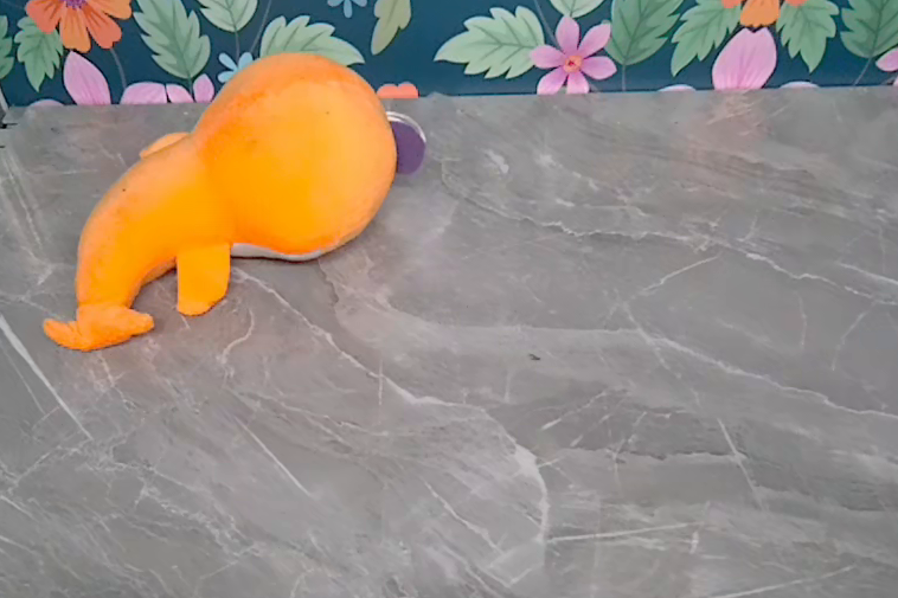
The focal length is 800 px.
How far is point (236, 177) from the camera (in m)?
0.44
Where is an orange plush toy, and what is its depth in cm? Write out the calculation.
Location: (270, 186)
Endpoints: (63, 345), (373, 91)
Apparent size = sqrt((373 - 63)^2 + (345 - 91)^2) = 401 px
Real size ≈ 21.9 cm
Depth = focal length * real size / apparent size = 800 * 21.9 / 401 = 43.7 cm
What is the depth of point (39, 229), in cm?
53.5
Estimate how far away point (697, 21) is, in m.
0.54
